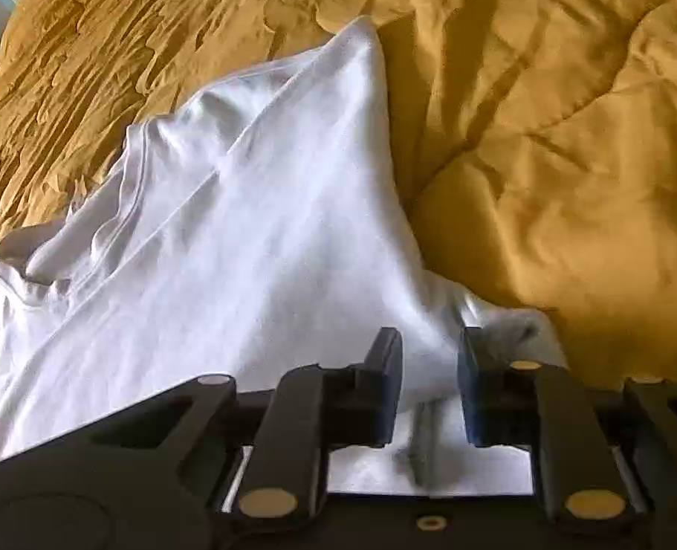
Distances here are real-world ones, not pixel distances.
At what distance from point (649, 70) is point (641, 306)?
90mm

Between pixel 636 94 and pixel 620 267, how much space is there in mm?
65

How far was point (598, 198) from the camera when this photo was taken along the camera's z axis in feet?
0.46

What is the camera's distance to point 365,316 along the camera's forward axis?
17.6 centimetres

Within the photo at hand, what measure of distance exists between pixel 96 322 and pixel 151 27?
0.48 meters

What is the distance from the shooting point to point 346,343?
0.578 ft

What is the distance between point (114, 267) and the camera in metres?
0.33

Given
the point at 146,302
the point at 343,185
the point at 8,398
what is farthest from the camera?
the point at 8,398

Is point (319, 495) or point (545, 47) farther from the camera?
point (545, 47)

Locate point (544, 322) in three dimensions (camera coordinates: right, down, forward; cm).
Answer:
(5.2, 1.3, 13.3)

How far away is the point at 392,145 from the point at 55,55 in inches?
43.77

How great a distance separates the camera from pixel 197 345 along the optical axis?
9.10 inches

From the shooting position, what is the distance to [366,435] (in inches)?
3.73

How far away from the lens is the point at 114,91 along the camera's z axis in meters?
0.54

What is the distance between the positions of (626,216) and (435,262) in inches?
2.57

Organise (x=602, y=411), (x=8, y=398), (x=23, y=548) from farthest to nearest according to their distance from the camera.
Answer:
(x=8, y=398)
(x=602, y=411)
(x=23, y=548)

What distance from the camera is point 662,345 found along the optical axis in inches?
4.37

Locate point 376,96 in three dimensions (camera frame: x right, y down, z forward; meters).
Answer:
(0.015, -0.078, 0.232)

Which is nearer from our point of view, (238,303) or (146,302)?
(238,303)

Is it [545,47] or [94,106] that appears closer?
[545,47]

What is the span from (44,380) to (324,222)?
8.66 inches

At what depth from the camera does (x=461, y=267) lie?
168 mm

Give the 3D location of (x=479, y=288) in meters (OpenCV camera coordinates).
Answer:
(0.041, 0.004, 0.159)
